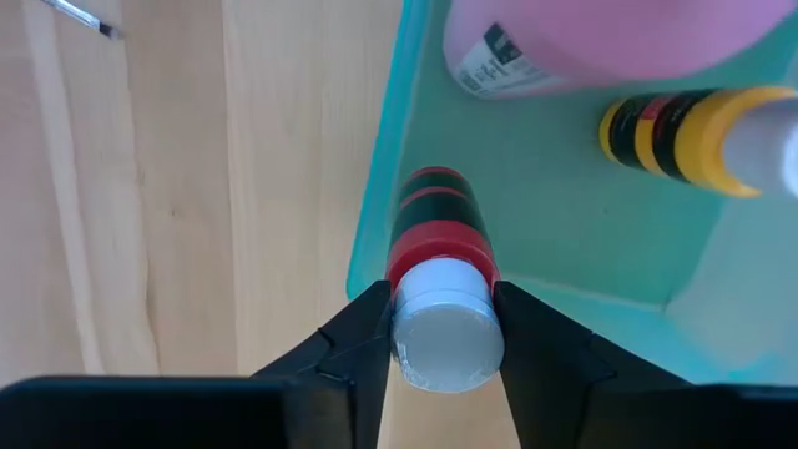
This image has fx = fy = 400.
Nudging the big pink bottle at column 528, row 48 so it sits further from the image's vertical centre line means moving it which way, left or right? Right.
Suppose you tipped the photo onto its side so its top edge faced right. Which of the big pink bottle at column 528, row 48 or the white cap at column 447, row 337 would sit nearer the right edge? The big pink bottle.
